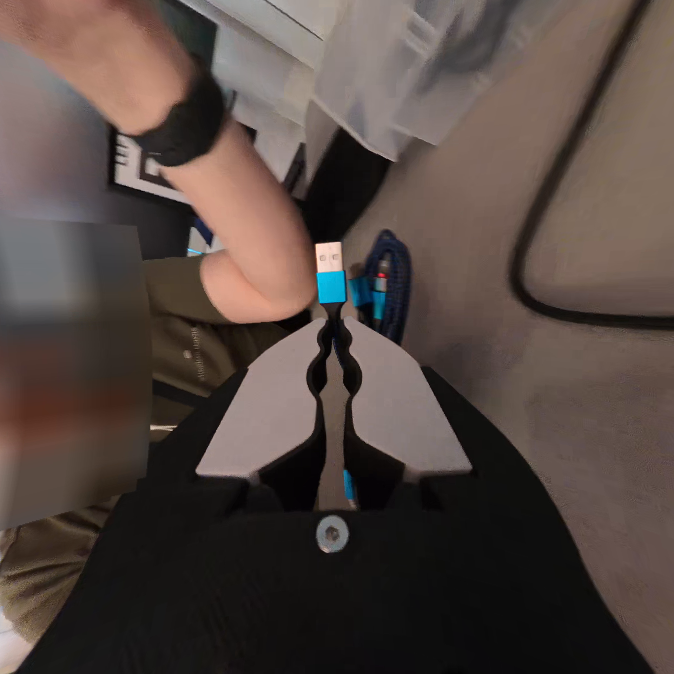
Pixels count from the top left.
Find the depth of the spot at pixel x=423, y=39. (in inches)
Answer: about 5.5 inches
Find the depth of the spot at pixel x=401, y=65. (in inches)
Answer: about 5.9 inches
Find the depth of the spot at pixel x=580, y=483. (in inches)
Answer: about 4.2 inches
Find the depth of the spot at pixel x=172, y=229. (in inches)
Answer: about 64.8 inches
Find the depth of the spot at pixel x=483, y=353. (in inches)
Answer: about 5.9 inches
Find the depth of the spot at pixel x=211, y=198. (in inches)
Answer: about 8.0 inches
